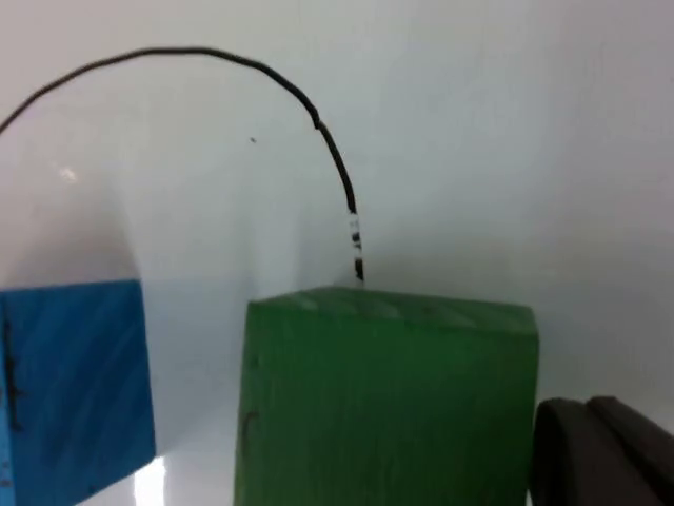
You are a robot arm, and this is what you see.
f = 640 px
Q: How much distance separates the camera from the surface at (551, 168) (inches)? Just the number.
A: 5.7
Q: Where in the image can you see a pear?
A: Pear not found.
